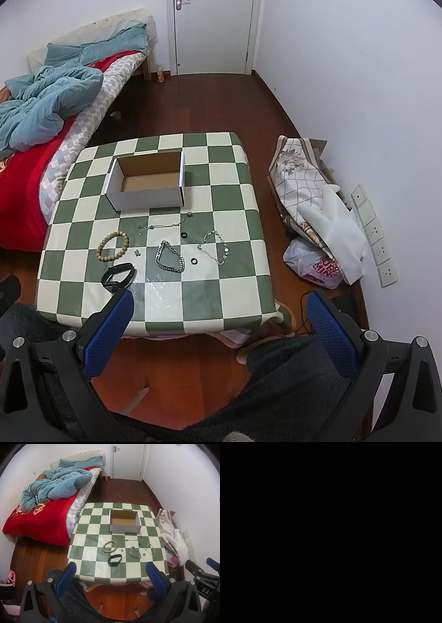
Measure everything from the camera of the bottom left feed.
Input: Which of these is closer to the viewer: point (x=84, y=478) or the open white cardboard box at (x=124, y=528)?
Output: the open white cardboard box at (x=124, y=528)
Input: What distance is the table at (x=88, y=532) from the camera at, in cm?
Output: approximately 50.2 cm
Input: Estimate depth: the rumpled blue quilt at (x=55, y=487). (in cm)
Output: approximately 56.2 cm
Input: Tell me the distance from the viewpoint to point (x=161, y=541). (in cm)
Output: approximately 47.1 cm
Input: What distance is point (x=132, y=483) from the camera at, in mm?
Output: approximately 1877 mm
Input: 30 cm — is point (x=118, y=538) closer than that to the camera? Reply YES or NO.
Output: NO
